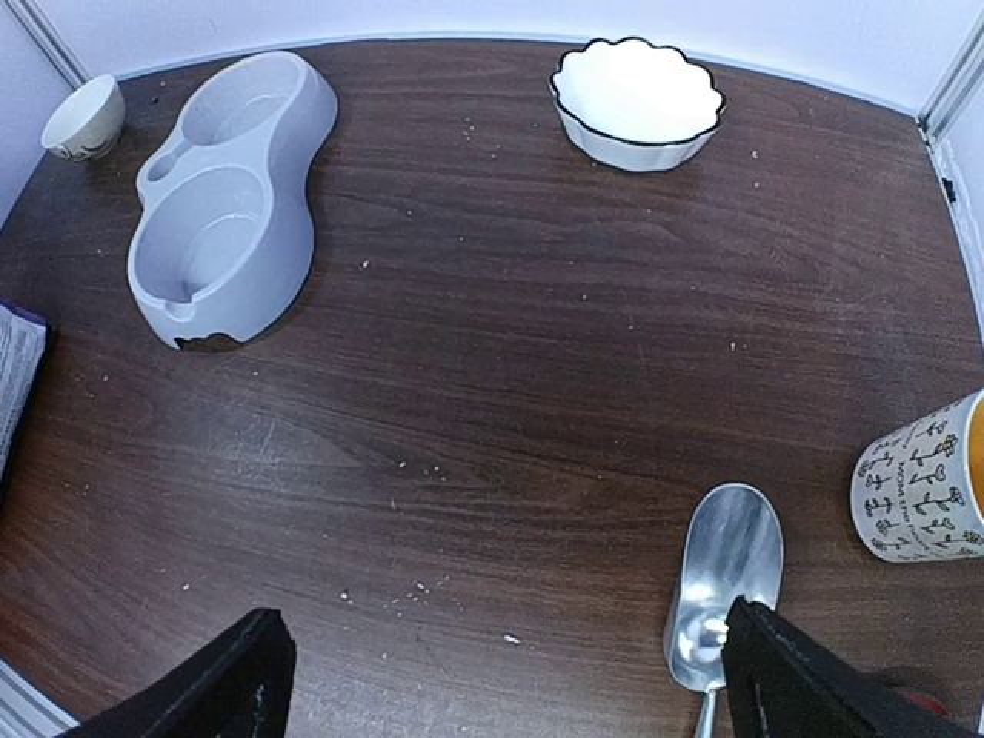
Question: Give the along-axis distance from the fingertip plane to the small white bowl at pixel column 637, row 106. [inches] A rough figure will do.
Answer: 15 inches

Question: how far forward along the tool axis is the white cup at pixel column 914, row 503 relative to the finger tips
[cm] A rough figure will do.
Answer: 10 centimetres

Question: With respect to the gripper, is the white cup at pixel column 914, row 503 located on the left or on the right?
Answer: right

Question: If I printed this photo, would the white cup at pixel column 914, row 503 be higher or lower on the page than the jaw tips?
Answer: higher

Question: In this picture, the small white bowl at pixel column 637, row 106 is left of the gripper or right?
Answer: right

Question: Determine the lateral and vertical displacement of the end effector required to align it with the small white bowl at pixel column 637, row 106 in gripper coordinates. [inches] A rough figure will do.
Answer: 4 inches to the right; 5 inches up

